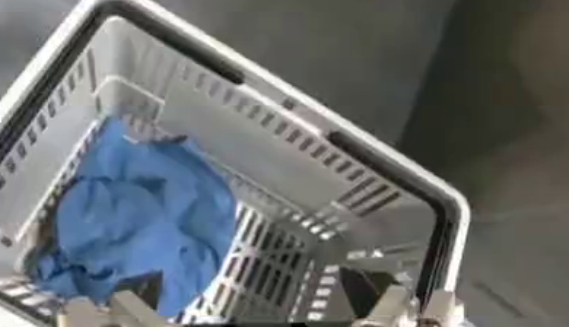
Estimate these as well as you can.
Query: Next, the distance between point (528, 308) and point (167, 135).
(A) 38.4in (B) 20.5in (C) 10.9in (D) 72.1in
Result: (B) 20.5in
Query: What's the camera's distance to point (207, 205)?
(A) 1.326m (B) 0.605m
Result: (B) 0.605m
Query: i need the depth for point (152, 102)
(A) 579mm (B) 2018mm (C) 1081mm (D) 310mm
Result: (A) 579mm
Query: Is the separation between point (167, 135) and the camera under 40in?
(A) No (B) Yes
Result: (B) Yes
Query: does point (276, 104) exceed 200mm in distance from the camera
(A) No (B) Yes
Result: (B) Yes
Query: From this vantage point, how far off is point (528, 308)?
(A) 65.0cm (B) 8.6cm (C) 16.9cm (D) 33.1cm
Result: (A) 65.0cm
